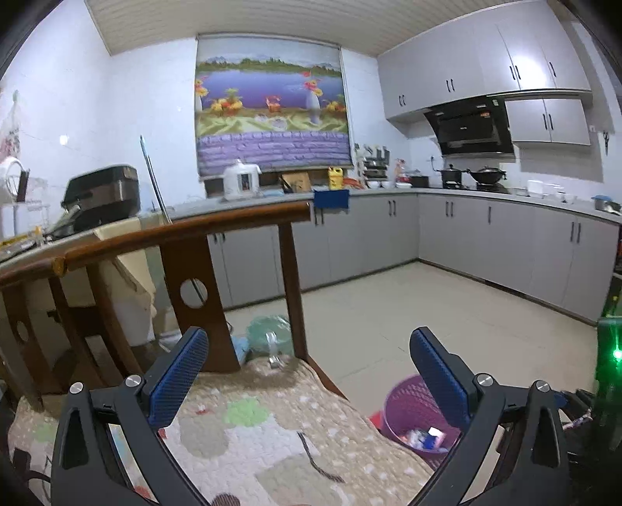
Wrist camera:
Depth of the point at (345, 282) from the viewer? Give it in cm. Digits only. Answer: 200.7
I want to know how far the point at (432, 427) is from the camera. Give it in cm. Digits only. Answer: 40.7
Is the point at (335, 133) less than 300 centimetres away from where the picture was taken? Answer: Yes
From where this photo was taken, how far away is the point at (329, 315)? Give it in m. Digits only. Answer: 1.520
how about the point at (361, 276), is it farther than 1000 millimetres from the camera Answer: Yes
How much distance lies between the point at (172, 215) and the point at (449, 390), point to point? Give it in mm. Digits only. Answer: 1612
